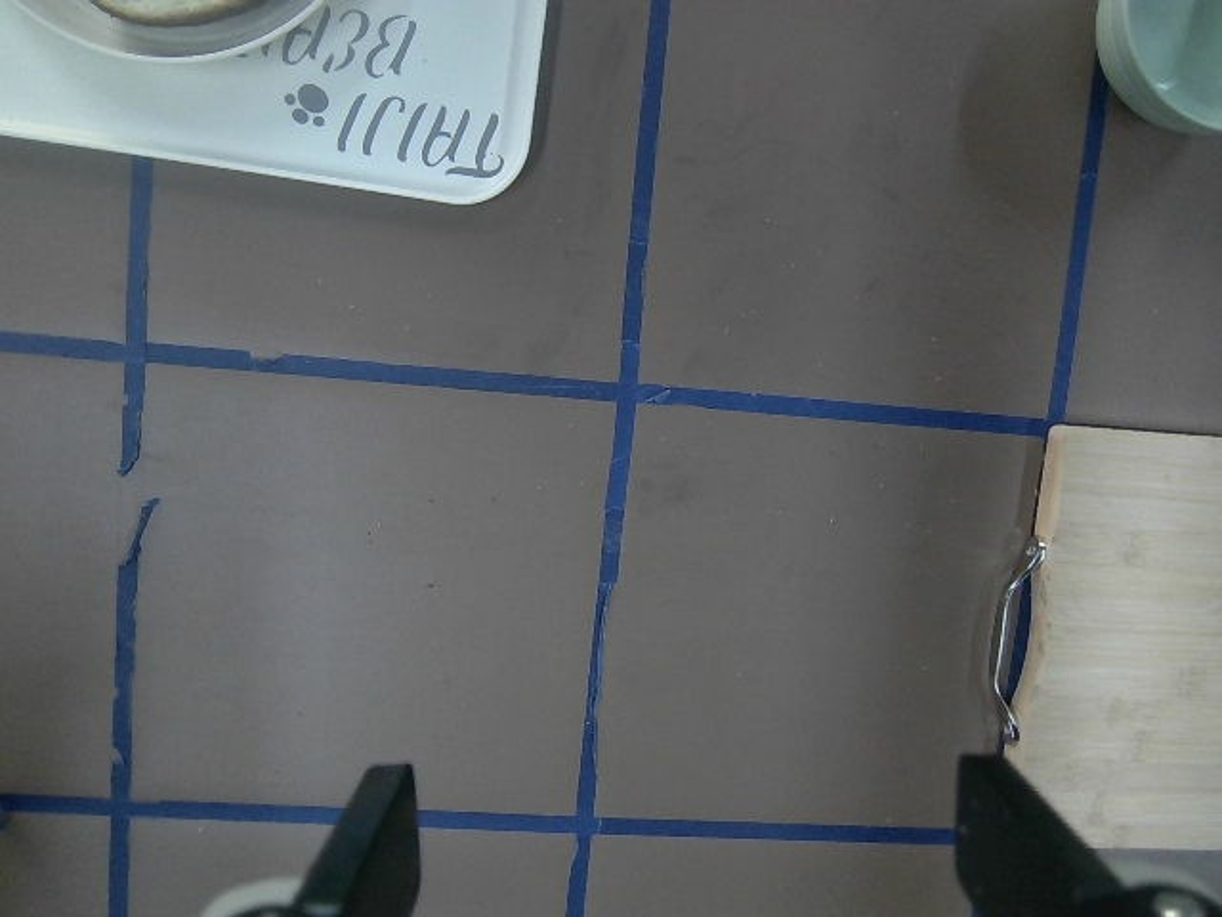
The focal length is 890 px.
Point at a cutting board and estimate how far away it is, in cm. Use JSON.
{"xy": [1117, 705], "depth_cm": 49.7}
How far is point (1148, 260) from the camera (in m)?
0.478
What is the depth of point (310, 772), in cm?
47.0
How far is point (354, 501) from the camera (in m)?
0.454
